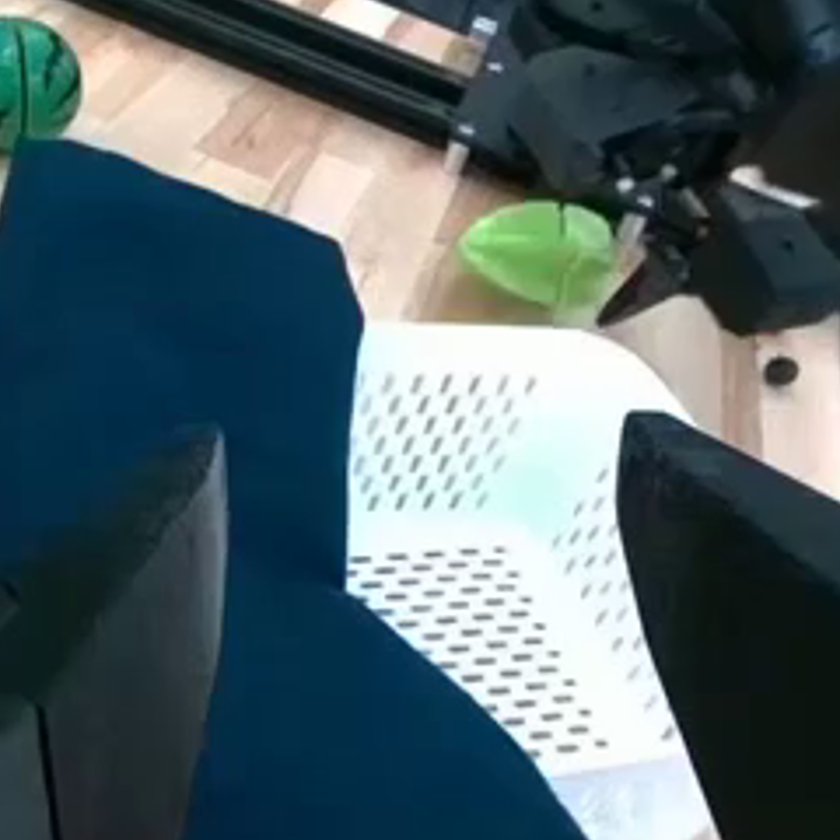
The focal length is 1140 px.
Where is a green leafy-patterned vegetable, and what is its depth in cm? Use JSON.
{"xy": [537, 246], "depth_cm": 54.1}
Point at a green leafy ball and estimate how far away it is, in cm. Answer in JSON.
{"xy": [8, 64], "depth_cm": 50.9}
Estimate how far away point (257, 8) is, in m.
0.726
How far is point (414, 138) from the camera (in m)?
0.675
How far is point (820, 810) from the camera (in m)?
0.072
